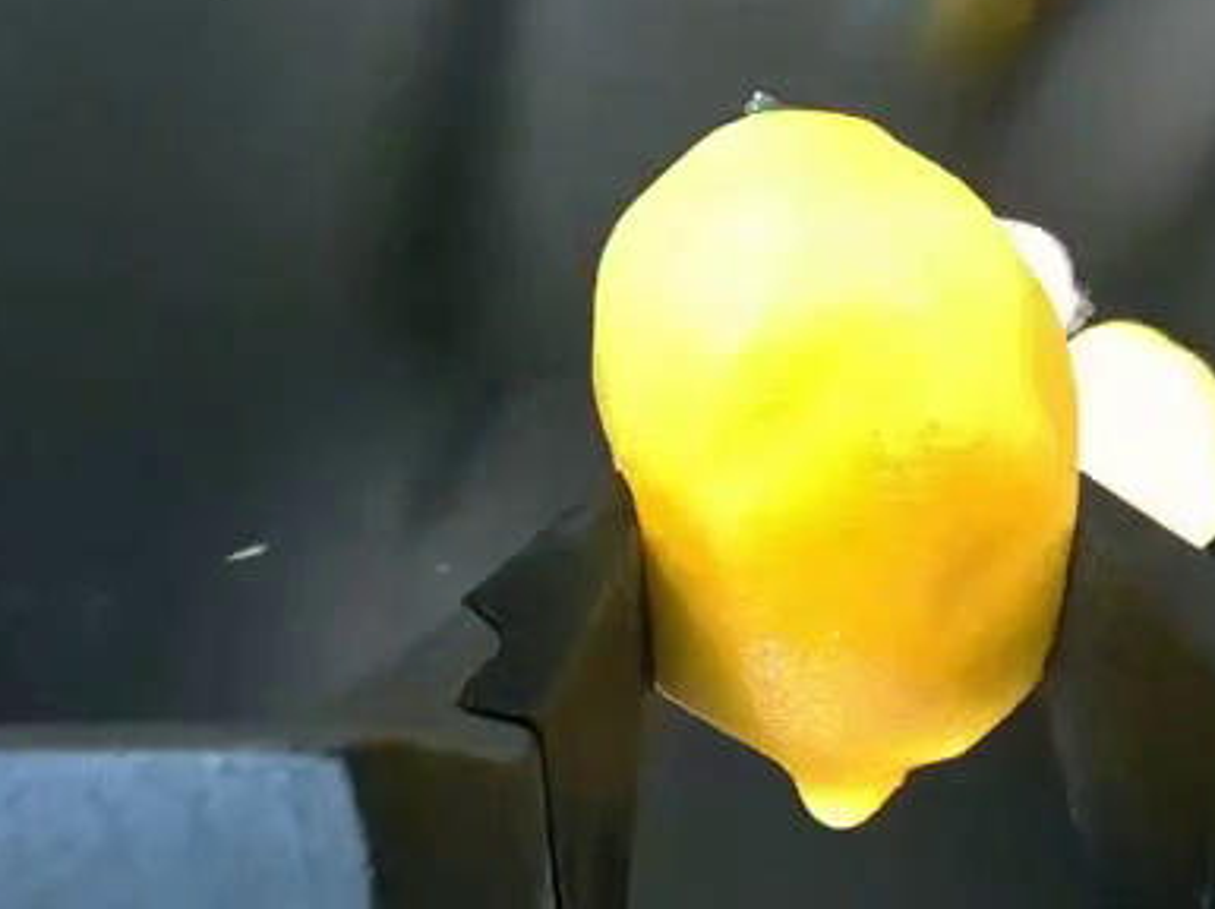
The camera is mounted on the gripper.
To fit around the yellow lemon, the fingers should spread 41 millimeters.
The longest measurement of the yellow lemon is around 64 millimeters.
